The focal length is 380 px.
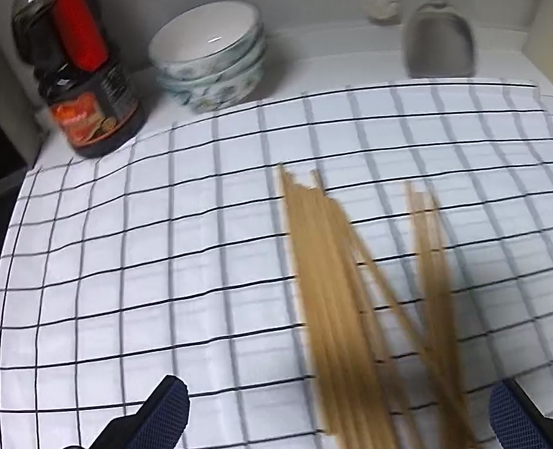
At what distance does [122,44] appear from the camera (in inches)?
15.99

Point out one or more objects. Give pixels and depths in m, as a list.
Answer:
- white counter [340,49]: 0.458 m
- light wooden chopsticks [346,325]: 0.259 m
- checked cloth [156,263]: 0.311 m
- sauce bottle [80,68]: 0.322 m

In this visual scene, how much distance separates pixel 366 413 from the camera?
0.222m

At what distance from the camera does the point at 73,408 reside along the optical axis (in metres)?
0.247

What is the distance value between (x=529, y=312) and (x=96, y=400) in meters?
0.355

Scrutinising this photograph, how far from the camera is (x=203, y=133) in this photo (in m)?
0.374

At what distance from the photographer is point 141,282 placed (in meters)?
0.304

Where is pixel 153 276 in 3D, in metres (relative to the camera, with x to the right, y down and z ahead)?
(-0.106, 0.041, 0.305)

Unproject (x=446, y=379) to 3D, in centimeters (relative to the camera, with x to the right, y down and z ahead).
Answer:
(11.8, 10.8, 22.8)

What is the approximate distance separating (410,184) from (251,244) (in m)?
0.152

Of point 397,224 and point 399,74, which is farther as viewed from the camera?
point 399,74

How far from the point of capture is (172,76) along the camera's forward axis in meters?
0.346

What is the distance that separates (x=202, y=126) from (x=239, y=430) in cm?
28.8

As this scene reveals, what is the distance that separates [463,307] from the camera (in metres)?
0.256

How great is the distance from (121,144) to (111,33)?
14.7 cm

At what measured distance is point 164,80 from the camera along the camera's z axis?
1.179ft

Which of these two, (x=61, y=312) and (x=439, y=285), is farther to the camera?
(x=61, y=312)

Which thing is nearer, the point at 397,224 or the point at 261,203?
the point at 397,224
